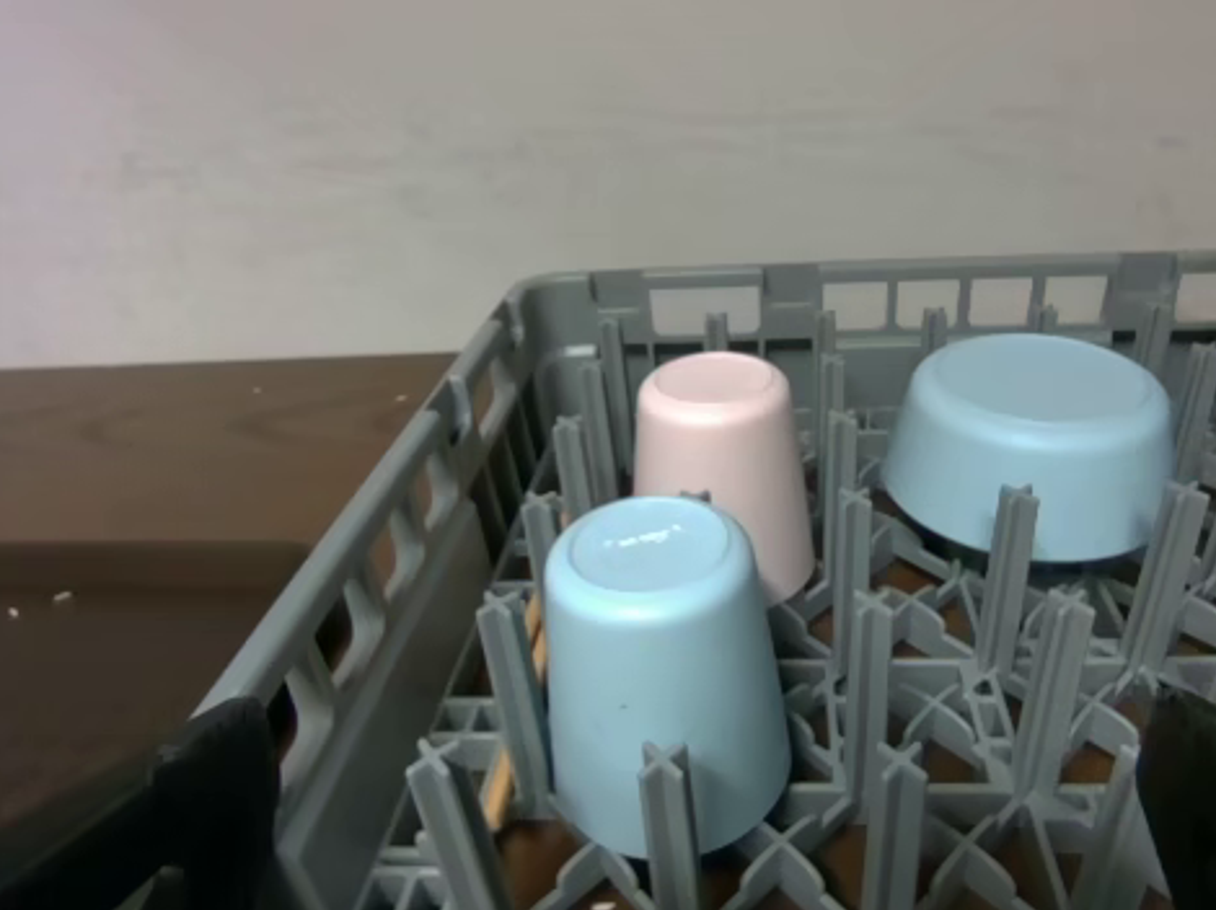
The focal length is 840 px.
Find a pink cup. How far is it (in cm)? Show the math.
Pixel: (712, 404)
Edges: (634, 490), (801, 469)
Span in pixels = √((801 - 634)² + (490 - 469)²) = 168 px
Real span ≈ 6.3 cm
Distance = focal length × real span / span in pixels = 840 × 6.3 / 168 = 31.5 cm
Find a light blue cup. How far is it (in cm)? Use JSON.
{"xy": [655, 611], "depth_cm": 20.7}
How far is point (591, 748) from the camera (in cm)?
22.6
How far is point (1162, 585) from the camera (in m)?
0.281
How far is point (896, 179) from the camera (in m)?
0.558
